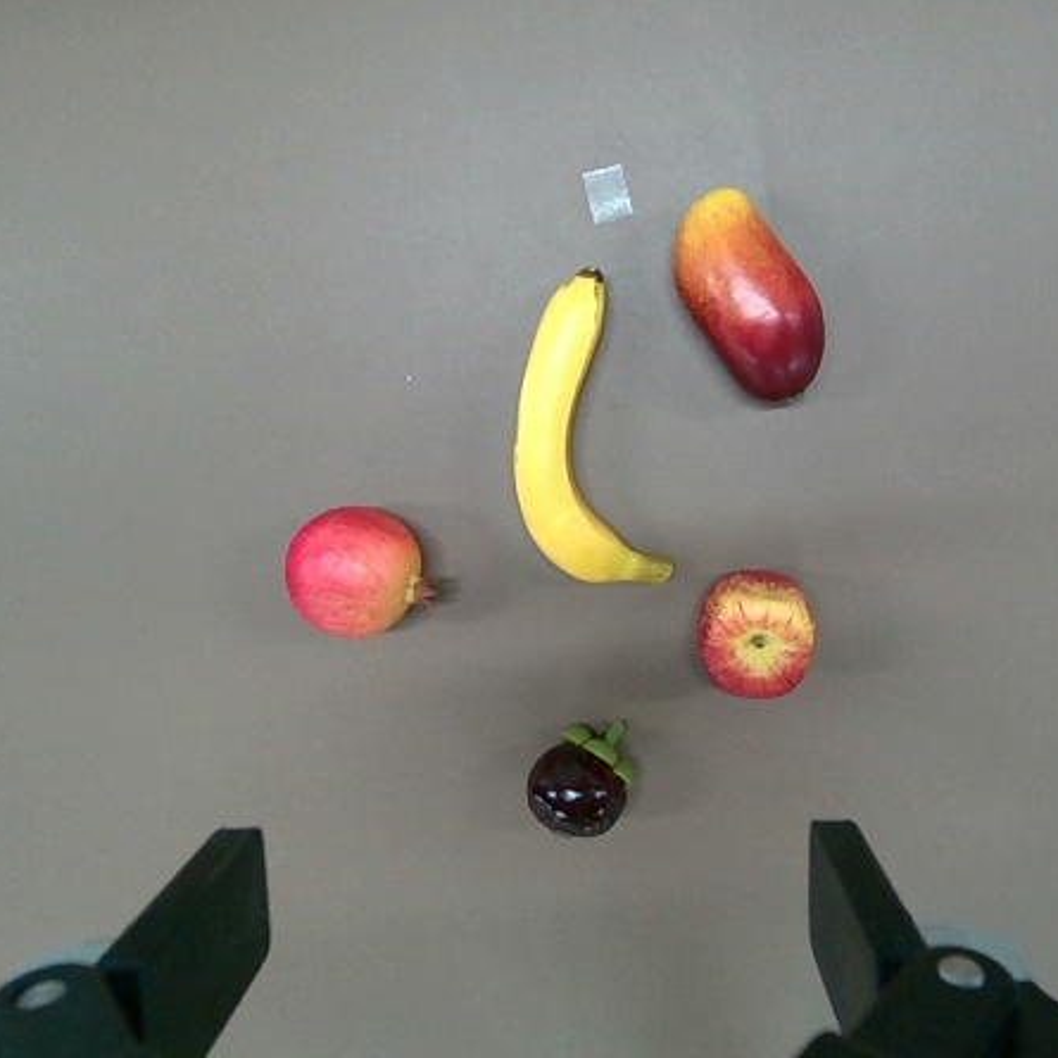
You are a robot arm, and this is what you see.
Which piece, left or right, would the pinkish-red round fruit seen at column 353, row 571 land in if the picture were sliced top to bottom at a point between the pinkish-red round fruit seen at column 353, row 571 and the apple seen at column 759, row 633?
Left.
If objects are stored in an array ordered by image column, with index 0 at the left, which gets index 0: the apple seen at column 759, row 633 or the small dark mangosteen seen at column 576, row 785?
The small dark mangosteen.
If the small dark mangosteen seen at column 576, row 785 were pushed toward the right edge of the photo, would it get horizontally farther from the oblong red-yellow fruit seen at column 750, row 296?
No.
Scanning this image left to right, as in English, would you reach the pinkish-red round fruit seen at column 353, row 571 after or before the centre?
Before.
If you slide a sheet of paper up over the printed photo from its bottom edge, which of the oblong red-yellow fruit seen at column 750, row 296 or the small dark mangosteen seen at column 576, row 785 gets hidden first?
The small dark mangosteen.
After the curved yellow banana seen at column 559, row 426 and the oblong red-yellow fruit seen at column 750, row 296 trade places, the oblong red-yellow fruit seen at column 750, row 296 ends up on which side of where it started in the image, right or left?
Left.
